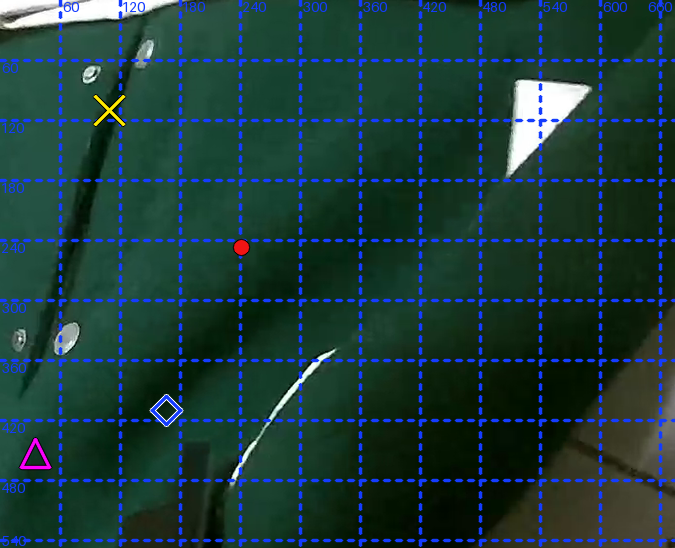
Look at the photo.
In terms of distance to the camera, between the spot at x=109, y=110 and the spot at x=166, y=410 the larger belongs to the spot at x=109, y=110.
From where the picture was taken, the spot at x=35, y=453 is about 197 mm away.
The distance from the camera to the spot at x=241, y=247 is 193 mm.
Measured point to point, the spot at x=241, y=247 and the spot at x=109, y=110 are 102 mm apart.
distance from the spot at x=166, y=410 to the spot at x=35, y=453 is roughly 57 mm
